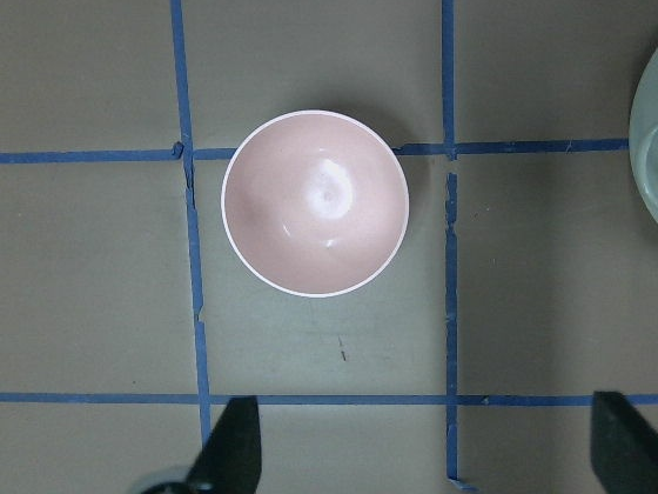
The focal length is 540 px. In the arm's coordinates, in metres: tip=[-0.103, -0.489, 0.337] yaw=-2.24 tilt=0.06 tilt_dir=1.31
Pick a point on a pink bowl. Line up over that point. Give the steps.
Pink bowl: at (315, 202)
Going straight down, the gripper lands at: (413, 228)
Gap right in the picture ≈ -0.087 m
Gap up in the picture ≈ 0.025 m
Picture right, in the arm's axes = (cos(yaw), sin(yaw)) = (cos(-2.24), sin(-2.24)) = (-0.620, -0.784)
Picture up, in the arm's axes = (-sin(yaw), cos(yaw)) = (0.784, -0.620)
Move = gap right * picture right + gap up * picture up = -0.087 * (-0.620, -0.784) + 0.025 * (0.784, -0.620) = (0.074, 0.053) m
Goal = tip + move = (-0.103, -0.489) + (0.074, 0.053) = (-0.029, -0.436) m
Length of the move = sqrt(0.074^2 + 0.053^2) = 0.091 m
Already lined up (within 0.02 m)? 0.091 >= 0.02, so no
